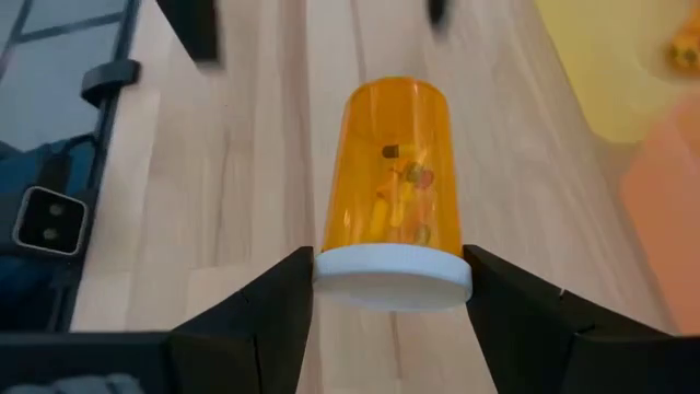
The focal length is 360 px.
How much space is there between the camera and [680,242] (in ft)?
0.653

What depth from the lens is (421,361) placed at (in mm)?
202

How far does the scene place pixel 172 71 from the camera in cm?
32.8

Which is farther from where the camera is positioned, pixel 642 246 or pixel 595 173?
pixel 595 173

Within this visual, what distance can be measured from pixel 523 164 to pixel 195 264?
0.236 meters

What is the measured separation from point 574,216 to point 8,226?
35.9cm

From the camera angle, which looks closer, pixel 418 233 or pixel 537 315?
pixel 537 315

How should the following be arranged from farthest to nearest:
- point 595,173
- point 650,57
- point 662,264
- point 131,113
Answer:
point 131,113, point 650,57, point 595,173, point 662,264

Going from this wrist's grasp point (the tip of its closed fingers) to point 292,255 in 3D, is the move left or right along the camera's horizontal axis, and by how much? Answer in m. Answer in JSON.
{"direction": "left", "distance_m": 0.027}

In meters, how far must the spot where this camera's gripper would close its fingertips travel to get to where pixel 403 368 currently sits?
0.124

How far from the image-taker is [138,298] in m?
0.251

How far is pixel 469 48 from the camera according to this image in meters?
0.274

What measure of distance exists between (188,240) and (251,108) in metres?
0.116

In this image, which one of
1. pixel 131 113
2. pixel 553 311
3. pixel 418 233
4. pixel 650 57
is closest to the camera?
pixel 553 311

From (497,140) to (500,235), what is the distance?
6.7cm

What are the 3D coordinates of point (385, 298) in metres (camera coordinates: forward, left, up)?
(0.104, -0.010, -0.029)

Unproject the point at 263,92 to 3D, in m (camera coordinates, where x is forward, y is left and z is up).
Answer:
(0.297, 0.075, 0.090)

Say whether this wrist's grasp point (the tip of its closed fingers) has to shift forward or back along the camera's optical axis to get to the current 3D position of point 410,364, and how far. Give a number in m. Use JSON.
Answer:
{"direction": "forward", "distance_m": 0.094}

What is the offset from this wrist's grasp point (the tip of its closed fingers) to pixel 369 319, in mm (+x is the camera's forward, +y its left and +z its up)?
(107, 0, -55)

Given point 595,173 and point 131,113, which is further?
point 131,113

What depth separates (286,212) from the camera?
0.253 meters

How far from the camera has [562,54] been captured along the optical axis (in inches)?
10.03

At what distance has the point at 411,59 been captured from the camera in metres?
0.281

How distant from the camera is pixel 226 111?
29.8 cm

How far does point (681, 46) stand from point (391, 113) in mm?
247

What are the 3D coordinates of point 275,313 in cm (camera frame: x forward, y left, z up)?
(6.9, 1.5, -2.2)

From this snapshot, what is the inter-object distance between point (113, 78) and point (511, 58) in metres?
0.349
